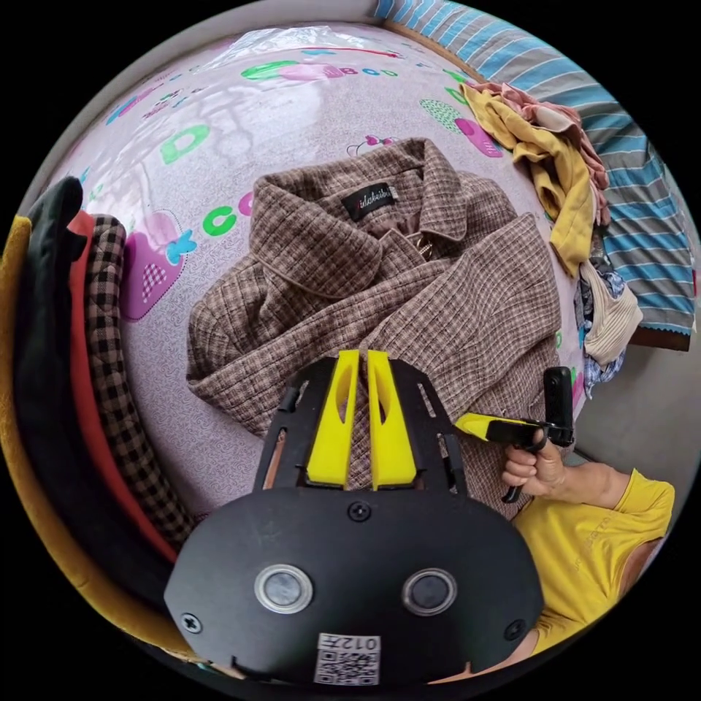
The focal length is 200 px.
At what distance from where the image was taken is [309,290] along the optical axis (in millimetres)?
169

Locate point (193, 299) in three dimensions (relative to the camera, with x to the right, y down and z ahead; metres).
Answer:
(-0.169, -0.060, 0.169)

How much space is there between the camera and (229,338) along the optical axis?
0.151m

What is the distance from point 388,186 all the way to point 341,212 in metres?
0.067

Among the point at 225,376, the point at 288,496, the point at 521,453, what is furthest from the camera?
the point at 521,453

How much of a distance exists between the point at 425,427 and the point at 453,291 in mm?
166

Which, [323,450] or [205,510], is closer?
[323,450]

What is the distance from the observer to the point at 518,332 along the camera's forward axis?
0.712 ft

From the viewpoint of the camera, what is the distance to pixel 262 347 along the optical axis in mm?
160

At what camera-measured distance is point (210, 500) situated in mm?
189

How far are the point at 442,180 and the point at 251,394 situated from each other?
0.949ft

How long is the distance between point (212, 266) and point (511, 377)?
0.416 m

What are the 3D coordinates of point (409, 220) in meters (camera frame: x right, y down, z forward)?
(0.064, -0.161, 0.206)

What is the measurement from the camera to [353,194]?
0.569 ft

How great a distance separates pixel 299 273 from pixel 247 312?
55mm

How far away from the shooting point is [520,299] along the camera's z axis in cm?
21.3

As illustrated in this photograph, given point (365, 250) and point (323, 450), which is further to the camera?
point (365, 250)

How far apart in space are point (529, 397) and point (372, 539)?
1.237ft

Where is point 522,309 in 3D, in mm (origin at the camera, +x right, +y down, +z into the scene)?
(223, -64, 215)

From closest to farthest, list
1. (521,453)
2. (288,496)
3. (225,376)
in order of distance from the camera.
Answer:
(288,496) < (225,376) < (521,453)

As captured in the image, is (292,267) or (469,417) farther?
(469,417)

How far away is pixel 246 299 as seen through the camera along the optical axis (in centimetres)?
15.6

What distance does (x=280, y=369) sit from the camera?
6.43 inches
